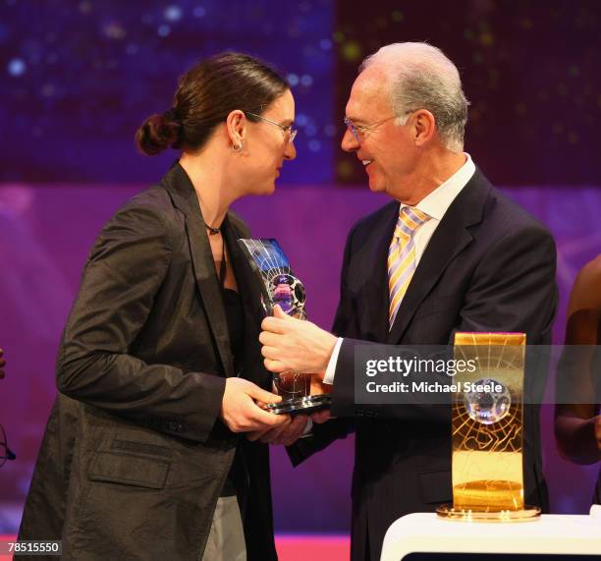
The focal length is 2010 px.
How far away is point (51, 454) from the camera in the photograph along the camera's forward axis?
4.75 metres

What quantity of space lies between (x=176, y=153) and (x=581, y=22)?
1882mm

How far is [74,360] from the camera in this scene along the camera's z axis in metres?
4.24

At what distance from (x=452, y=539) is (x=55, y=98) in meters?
6.03

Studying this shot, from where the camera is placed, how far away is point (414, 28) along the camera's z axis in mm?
8844

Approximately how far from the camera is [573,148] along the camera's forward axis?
8.88 meters

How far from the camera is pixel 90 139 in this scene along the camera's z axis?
892 centimetres

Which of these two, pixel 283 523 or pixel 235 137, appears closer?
pixel 235 137

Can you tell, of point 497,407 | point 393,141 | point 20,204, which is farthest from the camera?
point 20,204

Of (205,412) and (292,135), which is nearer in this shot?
(205,412)

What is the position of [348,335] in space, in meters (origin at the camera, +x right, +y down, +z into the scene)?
(0.12, 0.14, 5.15)

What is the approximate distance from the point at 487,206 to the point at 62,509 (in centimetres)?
123

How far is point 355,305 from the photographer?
5086 mm

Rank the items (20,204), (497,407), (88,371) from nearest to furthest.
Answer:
(497,407)
(88,371)
(20,204)

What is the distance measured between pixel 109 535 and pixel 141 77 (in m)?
4.80

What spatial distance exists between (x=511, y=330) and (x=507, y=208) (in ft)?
1.38

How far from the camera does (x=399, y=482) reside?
4520 mm

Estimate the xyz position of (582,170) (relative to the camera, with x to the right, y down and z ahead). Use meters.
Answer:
(1.25, -0.49, 8.89)

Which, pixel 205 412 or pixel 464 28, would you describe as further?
pixel 464 28

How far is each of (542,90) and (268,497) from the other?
433 centimetres

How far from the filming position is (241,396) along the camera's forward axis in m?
4.35

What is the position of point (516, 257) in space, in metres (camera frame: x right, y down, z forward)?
(0.48, -0.05, 4.50)

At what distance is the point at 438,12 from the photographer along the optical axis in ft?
29.0
